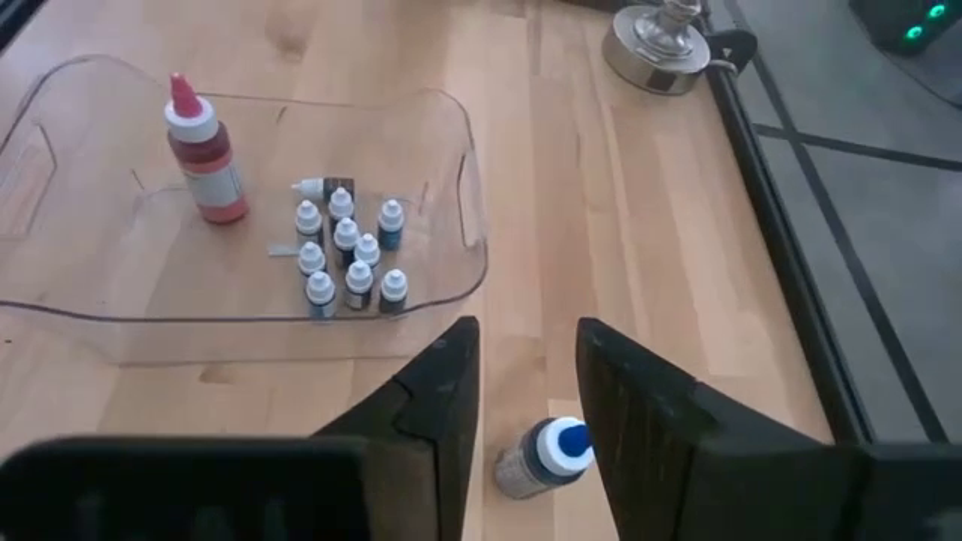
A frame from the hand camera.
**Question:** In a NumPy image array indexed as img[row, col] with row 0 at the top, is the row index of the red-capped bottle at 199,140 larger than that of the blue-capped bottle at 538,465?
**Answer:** no

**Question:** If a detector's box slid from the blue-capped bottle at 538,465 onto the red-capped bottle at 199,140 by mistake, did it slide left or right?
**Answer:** left

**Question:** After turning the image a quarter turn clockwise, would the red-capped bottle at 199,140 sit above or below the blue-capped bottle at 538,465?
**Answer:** above

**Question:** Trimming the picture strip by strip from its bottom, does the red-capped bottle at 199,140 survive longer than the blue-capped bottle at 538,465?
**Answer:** yes

